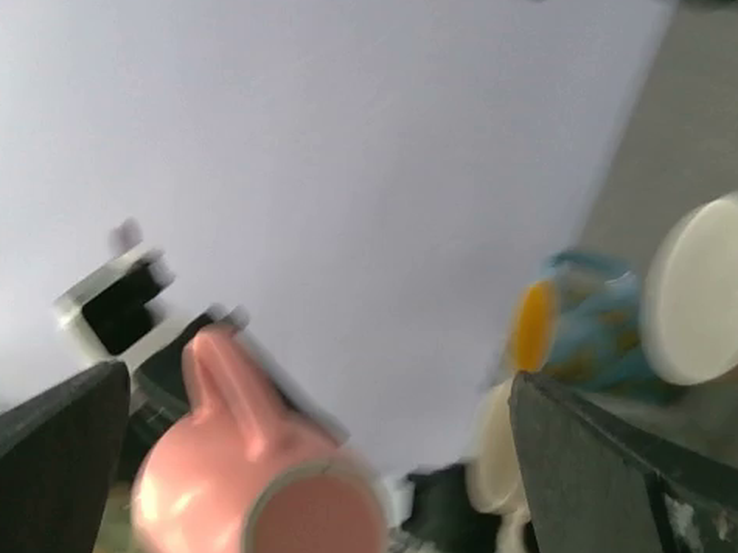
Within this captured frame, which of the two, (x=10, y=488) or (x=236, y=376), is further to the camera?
(x=236, y=376)

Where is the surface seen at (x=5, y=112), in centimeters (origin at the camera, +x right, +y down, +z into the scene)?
(-42.8, -19.3, 76.9)

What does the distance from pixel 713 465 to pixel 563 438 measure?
0.03 m

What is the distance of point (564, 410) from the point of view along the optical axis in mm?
112

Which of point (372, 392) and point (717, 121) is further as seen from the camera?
point (372, 392)

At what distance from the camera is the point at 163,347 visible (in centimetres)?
35.2

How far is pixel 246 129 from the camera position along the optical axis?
78.3 cm

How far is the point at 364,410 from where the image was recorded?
961 millimetres

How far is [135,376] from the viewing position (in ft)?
1.10

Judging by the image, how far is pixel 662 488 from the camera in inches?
3.21

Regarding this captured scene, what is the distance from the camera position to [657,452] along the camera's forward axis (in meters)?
0.09

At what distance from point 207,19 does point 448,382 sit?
1.827 feet

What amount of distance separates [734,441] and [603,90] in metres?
0.45

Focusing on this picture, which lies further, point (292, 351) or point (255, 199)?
point (292, 351)

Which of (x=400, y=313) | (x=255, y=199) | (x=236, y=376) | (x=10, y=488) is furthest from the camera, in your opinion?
(x=400, y=313)

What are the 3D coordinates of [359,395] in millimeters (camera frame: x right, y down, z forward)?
(-15, 169, 951)

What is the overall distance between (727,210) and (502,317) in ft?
1.57

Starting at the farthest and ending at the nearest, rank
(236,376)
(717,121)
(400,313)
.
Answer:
(400,313)
(717,121)
(236,376)

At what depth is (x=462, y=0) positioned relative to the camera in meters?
0.73

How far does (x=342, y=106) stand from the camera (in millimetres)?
774

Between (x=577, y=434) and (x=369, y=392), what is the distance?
2.801ft

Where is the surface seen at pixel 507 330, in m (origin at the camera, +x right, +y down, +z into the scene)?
(0.182, 0.072, 0.906)

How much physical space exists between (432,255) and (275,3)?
348mm
